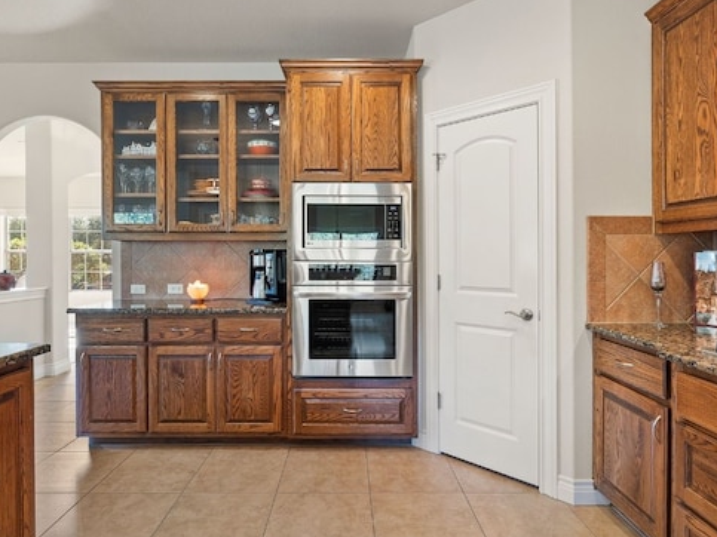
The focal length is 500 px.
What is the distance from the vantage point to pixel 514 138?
2.68 m

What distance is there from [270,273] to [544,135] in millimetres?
1918

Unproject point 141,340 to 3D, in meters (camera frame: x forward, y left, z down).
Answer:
(3.13, 1.37, 0.46)

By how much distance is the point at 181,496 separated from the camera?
2.54 metres

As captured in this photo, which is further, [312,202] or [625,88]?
[312,202]

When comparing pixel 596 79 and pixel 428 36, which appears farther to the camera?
pixel 428 36

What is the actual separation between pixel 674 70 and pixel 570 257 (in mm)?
944

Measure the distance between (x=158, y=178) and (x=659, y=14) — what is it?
9.99 ft

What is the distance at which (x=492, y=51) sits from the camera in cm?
278

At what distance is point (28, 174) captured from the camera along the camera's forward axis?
15.7 feet

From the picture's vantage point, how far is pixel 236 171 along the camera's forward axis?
137 inches

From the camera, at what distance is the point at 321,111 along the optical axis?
310 cm

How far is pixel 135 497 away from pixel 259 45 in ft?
9.57

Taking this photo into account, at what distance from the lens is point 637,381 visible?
2.05m

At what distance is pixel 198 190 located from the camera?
350 cm

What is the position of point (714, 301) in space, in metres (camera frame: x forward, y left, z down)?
(2.33, -1.65, 0.15)

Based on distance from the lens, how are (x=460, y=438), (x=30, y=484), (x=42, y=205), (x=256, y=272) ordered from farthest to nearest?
(x=42, y=205), (x=256, y=272), (x=460, y=438), (x=30, y=484)

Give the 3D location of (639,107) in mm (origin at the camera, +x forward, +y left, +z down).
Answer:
(2477, -1387, -798)

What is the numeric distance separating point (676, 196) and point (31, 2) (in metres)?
3.59

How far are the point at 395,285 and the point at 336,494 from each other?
1233 mm

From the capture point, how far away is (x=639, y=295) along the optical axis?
2.47 m

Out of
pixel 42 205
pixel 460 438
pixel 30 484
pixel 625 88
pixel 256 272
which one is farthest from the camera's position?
pixel 42 205

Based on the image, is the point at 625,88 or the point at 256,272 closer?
the point at 625,88
